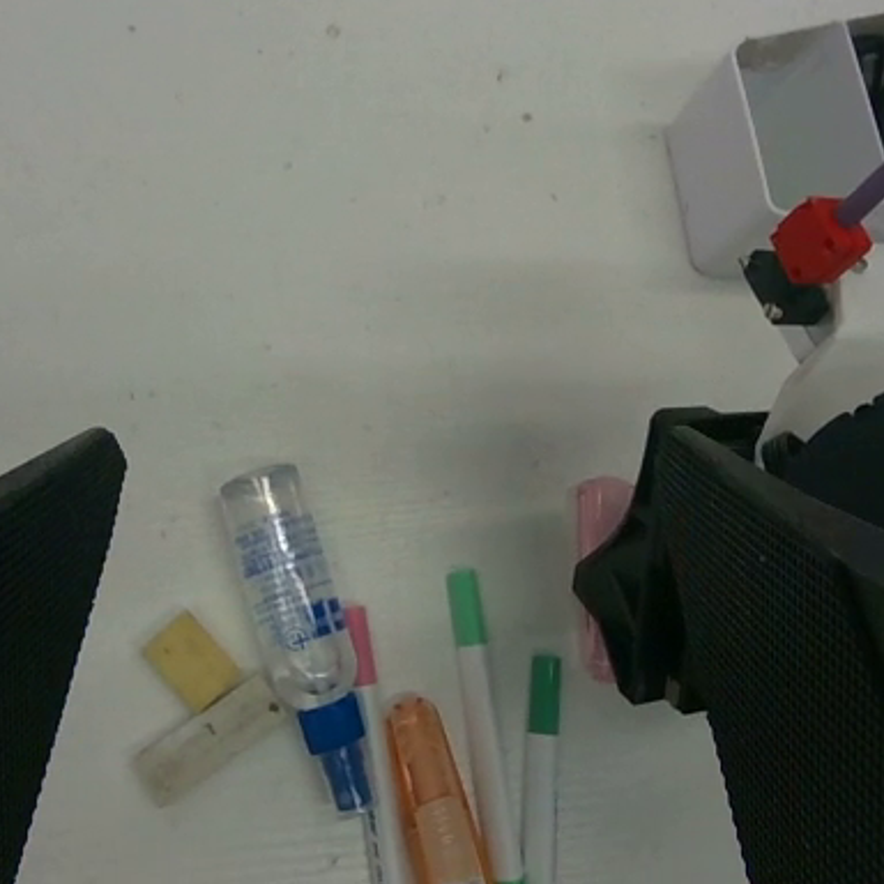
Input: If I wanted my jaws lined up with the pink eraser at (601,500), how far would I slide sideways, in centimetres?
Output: Roughly 8.5 centimetres right for the pink eraser at (601,500).
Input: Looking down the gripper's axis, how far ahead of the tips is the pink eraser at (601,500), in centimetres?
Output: Something like 12.9 centimetres.
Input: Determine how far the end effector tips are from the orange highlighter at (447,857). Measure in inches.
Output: 9.7 inches away.
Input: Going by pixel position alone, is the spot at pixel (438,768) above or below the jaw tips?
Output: The spot at pixel (438,768) appears below the jaw tips in the image.
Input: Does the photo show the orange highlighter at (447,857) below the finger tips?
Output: Yes.
